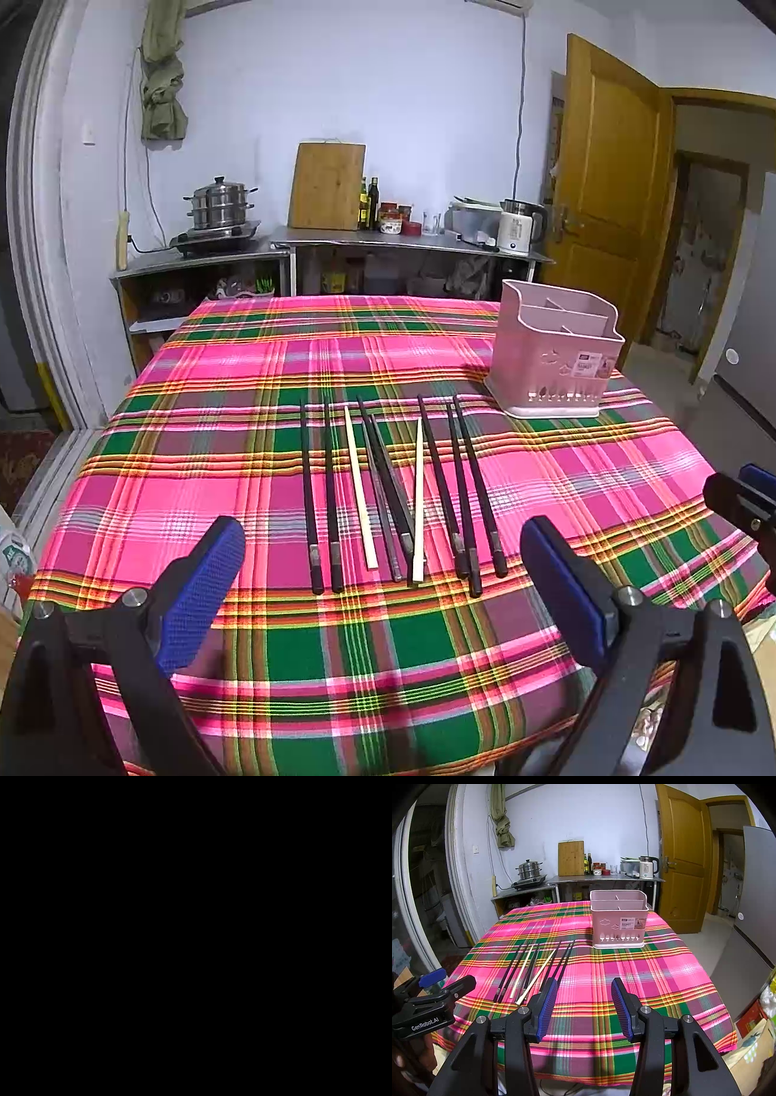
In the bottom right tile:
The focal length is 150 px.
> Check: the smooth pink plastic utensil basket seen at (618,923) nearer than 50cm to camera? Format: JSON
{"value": true}
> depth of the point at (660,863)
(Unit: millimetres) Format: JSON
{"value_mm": 1278}
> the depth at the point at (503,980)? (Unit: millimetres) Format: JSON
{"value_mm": 325}
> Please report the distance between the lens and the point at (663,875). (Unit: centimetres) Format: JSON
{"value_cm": 130.2}
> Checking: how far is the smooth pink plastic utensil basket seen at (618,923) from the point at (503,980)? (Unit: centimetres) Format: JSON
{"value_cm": 32.6}
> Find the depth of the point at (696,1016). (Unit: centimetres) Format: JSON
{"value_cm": 19.4}
